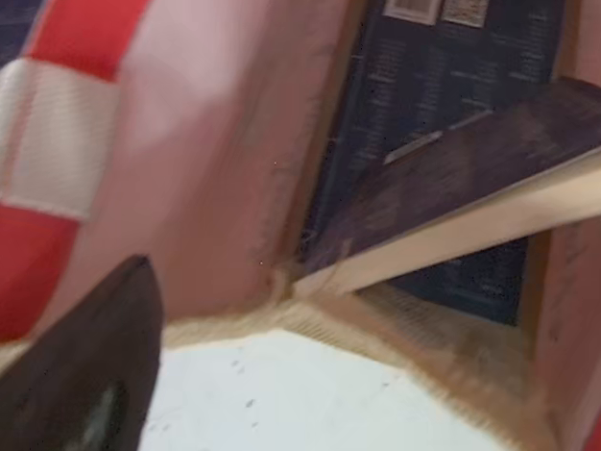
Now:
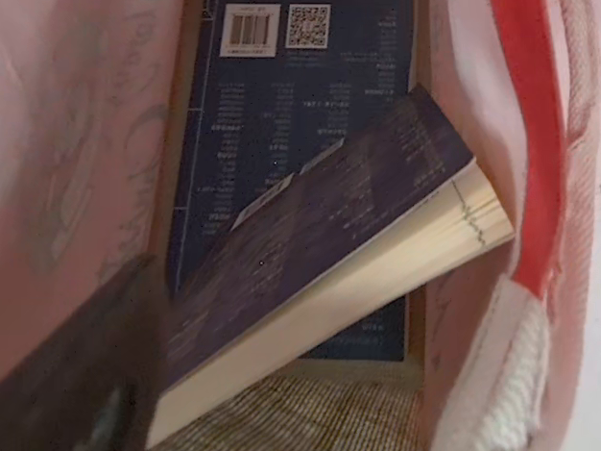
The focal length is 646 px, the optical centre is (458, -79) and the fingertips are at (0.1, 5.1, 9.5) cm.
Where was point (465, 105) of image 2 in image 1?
out of view
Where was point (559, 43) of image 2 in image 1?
out of view
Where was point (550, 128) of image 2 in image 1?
out of view
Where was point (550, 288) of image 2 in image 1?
out of view
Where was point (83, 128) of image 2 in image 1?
[284, 42]
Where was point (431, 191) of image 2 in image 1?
out of view
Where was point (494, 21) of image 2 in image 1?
out of view
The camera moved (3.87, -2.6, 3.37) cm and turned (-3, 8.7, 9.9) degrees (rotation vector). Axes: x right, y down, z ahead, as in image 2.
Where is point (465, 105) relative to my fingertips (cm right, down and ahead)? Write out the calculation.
Same point in image 1: out of view, so can't triangulate
Depth by eye ≈ 22.9 cm
Right of the camera ≈ 0.2 cm
Down from the camera ≈ 6.1 cm
Offset = (right, down, depth) − fingertips = (0.2, 6.1, 22.9) − (0.1, 5.1, 9.5) = (0.1, 1.0, 13.4) cm
Between the fingers? no
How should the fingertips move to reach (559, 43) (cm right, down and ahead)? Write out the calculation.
Same point in image 1: out of view, so can't triangulate
Depth by eye ≈ 17.5 cm
Right of the camera ≈ 2.7 cm
Down from the camera ≈ 3.1 cm
Offset = (right, down, depth) − fingertips = (2.7, 3.1, 17.5) − (0.1, 5.1, 9.5) = (2.6, -2.0, 8.0) cm
Between the fingers? no
